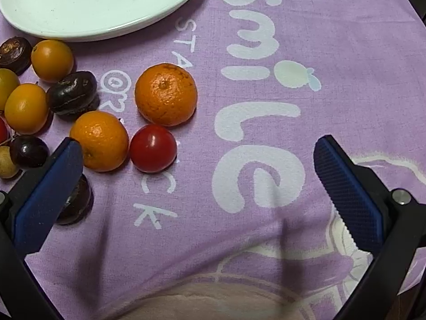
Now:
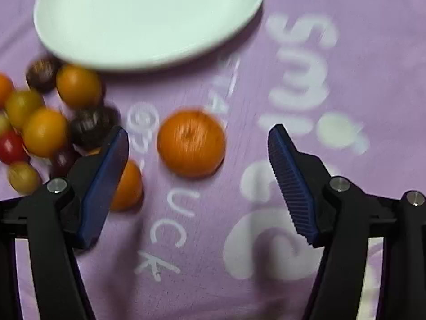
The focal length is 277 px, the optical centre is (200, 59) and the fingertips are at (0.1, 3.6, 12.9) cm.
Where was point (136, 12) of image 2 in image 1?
out of view
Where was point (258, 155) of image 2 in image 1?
[227, 101]
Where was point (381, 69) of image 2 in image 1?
[325, 23]
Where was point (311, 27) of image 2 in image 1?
out of view
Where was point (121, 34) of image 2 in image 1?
[84, 9]
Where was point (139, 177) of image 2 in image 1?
[124, 133]
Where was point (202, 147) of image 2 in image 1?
[178, 93]
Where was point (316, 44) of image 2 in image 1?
[263, 5]
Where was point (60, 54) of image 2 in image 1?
[28, 31]
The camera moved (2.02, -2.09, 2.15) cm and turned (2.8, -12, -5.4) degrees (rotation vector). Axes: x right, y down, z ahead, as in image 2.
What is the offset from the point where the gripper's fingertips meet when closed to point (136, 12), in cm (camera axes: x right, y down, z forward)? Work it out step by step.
Same point in image 1: out of view, so can't triangulate
Depth ≈ 28.7 cm
Right of the camera ≈ -6.9 cm
Down from the camera ≈ -5.0 cm
Offset = (right, down, depth) − fingertips = (-6.9, -5.0, 28.7) − (0.1, 3.6, 12.9) = (-7.0, -8.6, 15.8) cm
Would the fingertips close on that exact spot? no
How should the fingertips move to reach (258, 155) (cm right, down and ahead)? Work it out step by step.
Same point in image 1: (227, 101)
Lens distortion: too large to triangulate
Depth ≈ 18.3 cm
Right of the camera ≈ 4.1 cm
Down from the camera ≈ 6.7 cm
Offset = (right, down, depth) − fingertips = (4.1, 6.7, 18.3) − (0.1, 3.6, 12.9) = (4.0, 3.1, 5.4) cm
Would the fingertips close on that exact spot? no
